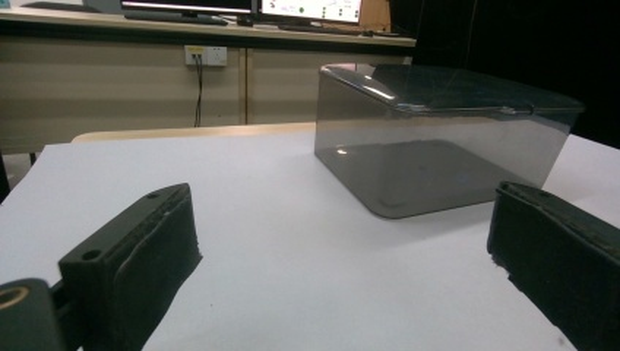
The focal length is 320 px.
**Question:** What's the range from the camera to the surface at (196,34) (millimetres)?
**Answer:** Maybe 1274 millimetres.

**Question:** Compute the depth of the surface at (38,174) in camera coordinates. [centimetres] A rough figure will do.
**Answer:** 30 centimetres or so.

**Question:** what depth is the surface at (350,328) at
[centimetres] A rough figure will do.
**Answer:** 18 centimetres.

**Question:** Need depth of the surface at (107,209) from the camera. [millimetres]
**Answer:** About 261 millimetres from the camera.

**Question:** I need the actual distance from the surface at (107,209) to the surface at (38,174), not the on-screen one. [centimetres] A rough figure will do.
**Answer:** Approximately 10 centimetres.

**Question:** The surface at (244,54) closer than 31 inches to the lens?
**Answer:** no

